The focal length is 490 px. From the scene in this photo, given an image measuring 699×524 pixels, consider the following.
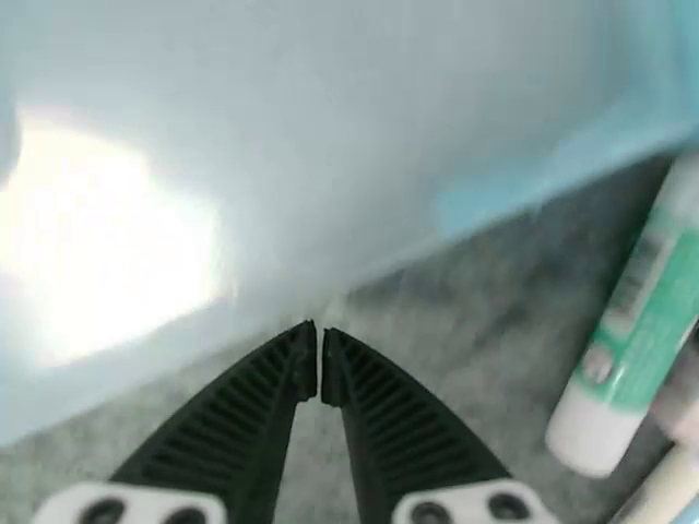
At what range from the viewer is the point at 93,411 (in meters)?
0.151

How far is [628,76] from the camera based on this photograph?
11.8cm

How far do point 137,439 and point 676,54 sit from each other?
0.183 meters

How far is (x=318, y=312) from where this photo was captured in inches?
5.51

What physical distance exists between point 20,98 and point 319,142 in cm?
7.3

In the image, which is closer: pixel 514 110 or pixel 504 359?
pixel 514 110

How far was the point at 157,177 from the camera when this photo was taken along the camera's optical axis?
12.6 cm

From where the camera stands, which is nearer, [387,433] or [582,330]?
[387,433]

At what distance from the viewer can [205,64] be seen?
0.384 feet

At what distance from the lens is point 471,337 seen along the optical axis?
0.467 ft

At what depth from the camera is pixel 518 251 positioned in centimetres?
13.3

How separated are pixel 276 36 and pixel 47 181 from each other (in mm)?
69

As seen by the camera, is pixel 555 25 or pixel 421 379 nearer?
pixel 555 25

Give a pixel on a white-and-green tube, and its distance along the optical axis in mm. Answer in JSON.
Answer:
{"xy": [628, 329], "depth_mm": 125}

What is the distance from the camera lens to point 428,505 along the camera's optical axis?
0.074 metres

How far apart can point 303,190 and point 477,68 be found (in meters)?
0.052

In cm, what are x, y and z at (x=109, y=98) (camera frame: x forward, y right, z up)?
(11.9, -6.0, 3.9)

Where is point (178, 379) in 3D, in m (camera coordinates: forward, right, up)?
(0.147, -0.054, -0.035)
